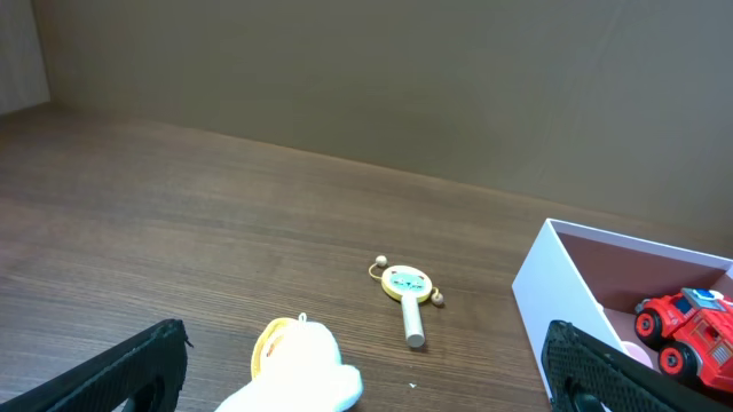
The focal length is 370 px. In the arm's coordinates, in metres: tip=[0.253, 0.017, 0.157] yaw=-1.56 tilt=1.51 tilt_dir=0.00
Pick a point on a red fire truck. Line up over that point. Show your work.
Red fire truck: pixel (683, 325)
Where the gripper would land: below the image
Error right in the image ≈ 0.320 m
Error up in the image ≈ 0.173 m
Image right, in the arm's axes = (cos(yaw), sin(yaw)) = (cos(-1.56), sin(-1.56)) = (0.011, -1.000)
Image up, in the arm's axes = (-sin(yaw), cos(yaw)) = (1.000, 0.011)
Move = error right × image right + error up × image up = 0.320 × (0.011, -1.000) + 0.173 × (1.000, 0.011) = (0.177, -0.318) m
New position = tip + move = (0.253, 0.017) + (0.177, -0.318) = (0.430, -0.301) m
Length of the move = √(0.177² + (-0.318)²) = 0.364 m
Lined up already (within 0.02 m)? 0.364 ≥ 0.02, so no
